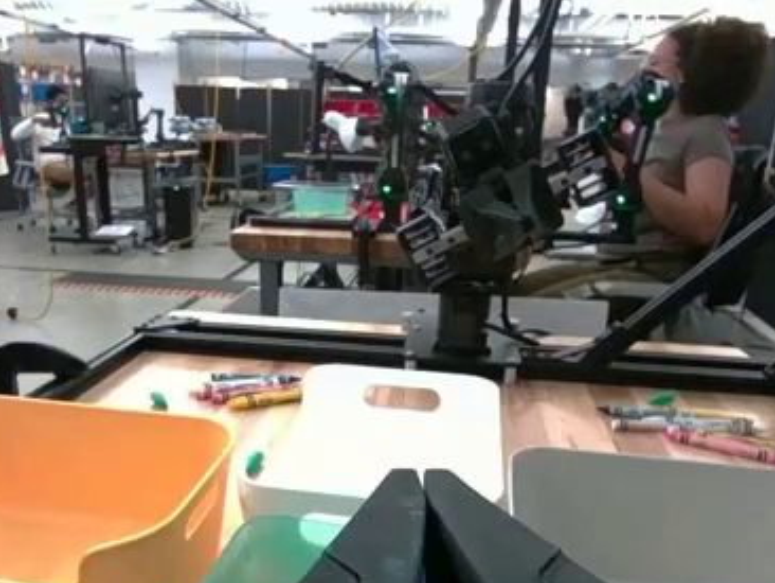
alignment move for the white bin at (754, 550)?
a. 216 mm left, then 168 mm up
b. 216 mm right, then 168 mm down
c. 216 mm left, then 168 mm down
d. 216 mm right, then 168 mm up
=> b
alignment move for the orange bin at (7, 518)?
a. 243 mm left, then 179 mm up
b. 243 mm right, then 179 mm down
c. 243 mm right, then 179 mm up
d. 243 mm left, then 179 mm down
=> d
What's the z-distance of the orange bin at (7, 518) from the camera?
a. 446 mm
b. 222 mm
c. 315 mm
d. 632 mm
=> a
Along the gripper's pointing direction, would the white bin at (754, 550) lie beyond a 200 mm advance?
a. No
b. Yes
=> b
